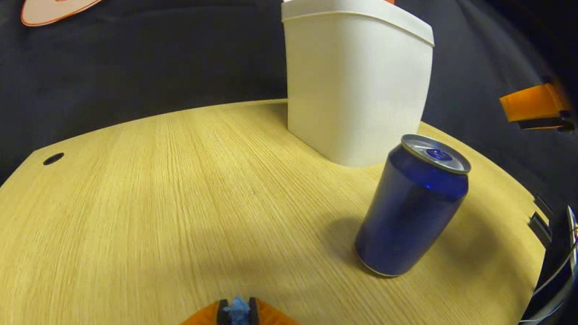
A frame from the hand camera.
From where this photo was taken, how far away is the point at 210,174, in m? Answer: Measured from the camera, the point at 210,174 is 0.296 metres away.
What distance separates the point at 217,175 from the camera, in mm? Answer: The point at 217,175 sits 295 millimetres from the camera.
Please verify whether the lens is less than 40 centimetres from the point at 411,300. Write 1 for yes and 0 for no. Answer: 1
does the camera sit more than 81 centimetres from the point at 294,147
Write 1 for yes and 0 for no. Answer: 0
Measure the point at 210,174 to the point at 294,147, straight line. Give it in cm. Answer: The straight-line distance between the point at 210,174 and the point at 294,147 is 15.7 centimetres.
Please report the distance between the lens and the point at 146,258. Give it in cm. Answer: Relative to the camera, the point at 146,258 sits at a depth of 16.3 centimetres.
